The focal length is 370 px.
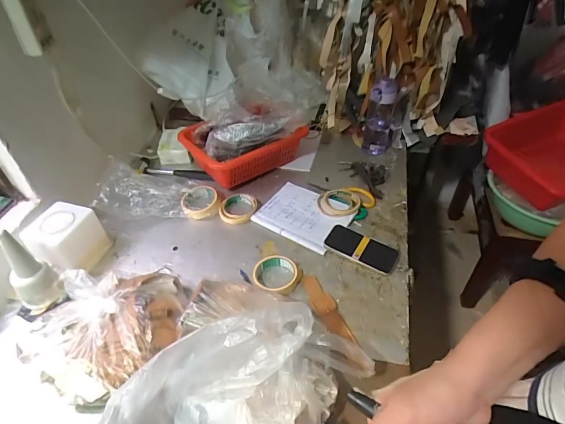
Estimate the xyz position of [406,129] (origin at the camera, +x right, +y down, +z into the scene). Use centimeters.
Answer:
(37.9, -25.4, 113.3)

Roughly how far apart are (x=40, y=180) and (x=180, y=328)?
0.584m

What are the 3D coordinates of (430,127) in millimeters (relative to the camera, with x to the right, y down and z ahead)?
(437, -247, 1091)

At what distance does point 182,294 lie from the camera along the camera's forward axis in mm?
736

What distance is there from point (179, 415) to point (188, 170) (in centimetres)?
68.9

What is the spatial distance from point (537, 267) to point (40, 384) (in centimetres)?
74.9

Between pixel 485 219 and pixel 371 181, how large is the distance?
26.68 inches

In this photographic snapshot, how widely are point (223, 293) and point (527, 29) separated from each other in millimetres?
1087

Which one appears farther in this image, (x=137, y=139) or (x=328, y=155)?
(x=137, y=139)

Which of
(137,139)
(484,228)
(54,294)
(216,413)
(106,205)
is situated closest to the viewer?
(216,413)

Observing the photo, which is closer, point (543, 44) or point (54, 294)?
point (54, 294)

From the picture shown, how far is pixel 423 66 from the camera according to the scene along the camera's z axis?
3.122 ft

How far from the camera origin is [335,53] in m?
1.124

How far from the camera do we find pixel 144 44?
1.068 meters

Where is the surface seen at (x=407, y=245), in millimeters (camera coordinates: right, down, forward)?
(281, 76, 836)

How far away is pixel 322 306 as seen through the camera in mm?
728

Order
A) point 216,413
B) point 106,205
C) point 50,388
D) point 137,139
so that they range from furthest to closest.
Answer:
1. point 137,139
2. point 106,205
3. point 50,388
4. point 216,413

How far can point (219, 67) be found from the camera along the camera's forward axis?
43.93 inches

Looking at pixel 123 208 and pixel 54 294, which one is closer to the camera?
pixel 54 294

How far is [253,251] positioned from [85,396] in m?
0.413

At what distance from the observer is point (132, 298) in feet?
2.213

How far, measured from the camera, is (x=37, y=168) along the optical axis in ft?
2.987

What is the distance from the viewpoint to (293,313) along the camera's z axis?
1.846 feet
